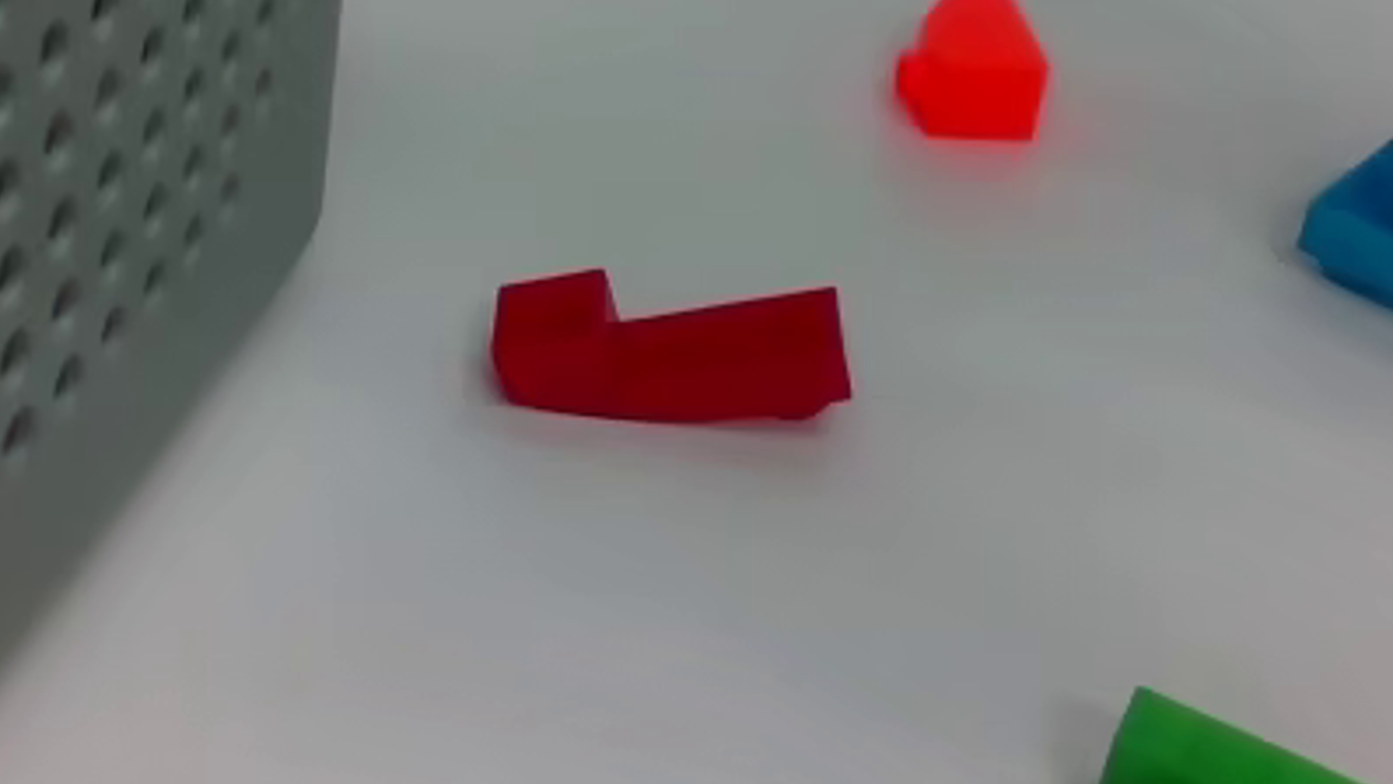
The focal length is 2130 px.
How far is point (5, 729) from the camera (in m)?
0.238
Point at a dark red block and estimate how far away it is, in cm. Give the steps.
Position in the image: (740, 362)
Edges: (496, 335), (844, 366)
Span in the image = √((844 - 496)² + (366 - 335)²) = 349 px
Actual span ≈ 4.8 cm
Depth = focal length × actual span / span in the image = 2130 × 4.8 / 349 = 29.3 cm
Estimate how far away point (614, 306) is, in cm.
30.4
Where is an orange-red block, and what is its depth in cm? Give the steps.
Position in the image: (974, 75)
Edges: (901, 59), (1044, 59)
Span in the image = 1044 - 901 = 143 px
Actual span ≈ 2.4 cm
Depth = focal length × actual span / span in the image = 2130 × 2.4 / 143 = 35.7 cm
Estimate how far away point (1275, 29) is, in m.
0.415
